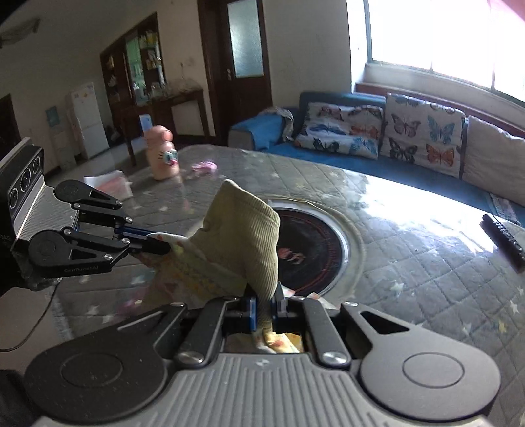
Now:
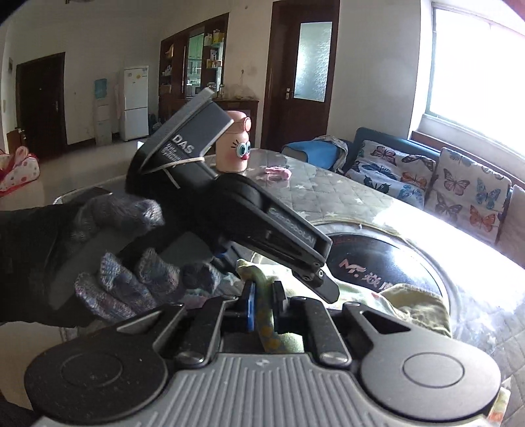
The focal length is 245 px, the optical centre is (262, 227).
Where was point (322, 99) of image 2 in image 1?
[262, 73]
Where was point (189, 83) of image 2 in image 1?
[136, 86]
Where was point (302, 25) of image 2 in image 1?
[229, 6]
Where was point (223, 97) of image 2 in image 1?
[169, 94]
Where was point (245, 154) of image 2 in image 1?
[171, 160]
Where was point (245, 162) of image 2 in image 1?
[175, 166]
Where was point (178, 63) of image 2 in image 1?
[120, 71]
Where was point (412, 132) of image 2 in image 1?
[356, 84]
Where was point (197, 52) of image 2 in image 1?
[136, 55]
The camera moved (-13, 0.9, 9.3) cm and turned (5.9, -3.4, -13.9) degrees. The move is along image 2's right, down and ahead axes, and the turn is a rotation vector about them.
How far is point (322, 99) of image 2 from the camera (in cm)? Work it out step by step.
In image 1: (262, 73)
Lens distortion: too large to triangulate
Estimated depth ≈ 237.3 cm
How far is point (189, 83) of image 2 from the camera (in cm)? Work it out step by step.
In image 1: (136, 86)
Lens distortion: too large to triangulate
Estimated depth ≈ 391.6 cm
